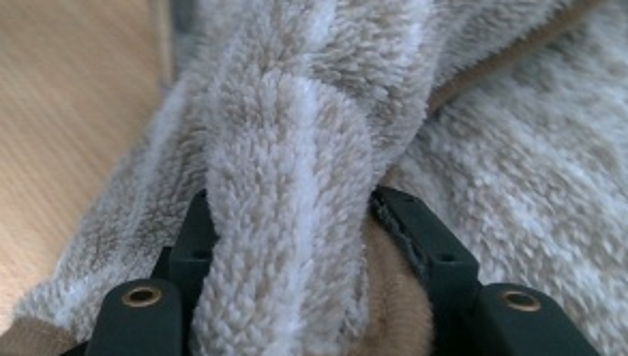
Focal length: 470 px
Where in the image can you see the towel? (x=290, y=249)
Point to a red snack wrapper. Not in the image.
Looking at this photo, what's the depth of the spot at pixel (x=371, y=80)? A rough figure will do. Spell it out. Nine centimetres.
